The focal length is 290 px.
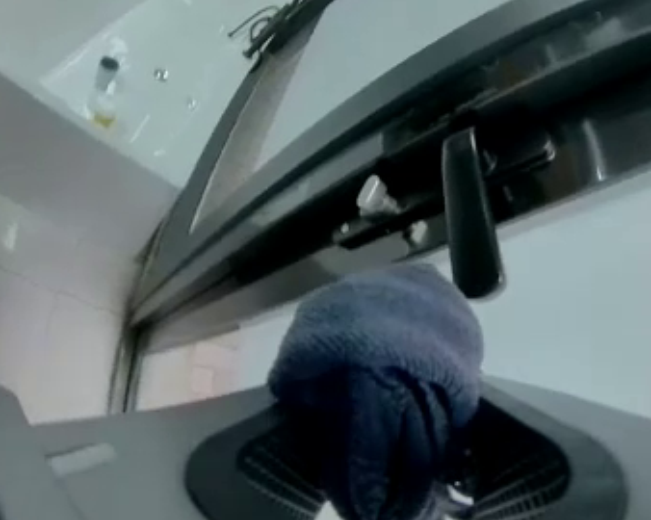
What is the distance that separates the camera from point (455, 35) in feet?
0.65

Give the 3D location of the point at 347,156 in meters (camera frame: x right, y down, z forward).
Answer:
(0.018, -0.097, 0.265)

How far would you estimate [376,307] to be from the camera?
8.2 centimetres

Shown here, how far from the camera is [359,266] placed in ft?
0.85

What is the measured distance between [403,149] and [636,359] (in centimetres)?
21.3

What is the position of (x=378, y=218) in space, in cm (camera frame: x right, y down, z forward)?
(4.4, -3.5, 24.2)

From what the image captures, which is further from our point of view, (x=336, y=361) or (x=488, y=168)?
(x=488, y=168)

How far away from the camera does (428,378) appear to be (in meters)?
0.07

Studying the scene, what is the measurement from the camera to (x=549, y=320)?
0.442ft

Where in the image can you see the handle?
(468,216)

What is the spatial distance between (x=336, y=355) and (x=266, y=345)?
0.29 m

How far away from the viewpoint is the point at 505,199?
0.17 m

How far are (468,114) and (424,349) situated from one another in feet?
0.60

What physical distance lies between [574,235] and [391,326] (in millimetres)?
147

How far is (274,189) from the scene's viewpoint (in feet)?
1.12

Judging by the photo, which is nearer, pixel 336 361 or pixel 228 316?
pixel 336 361

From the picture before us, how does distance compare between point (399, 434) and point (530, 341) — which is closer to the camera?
point (399, 434)

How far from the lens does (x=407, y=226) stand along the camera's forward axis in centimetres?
23.2

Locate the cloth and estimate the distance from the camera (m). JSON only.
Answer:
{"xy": [378, 388], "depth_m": 0.077}
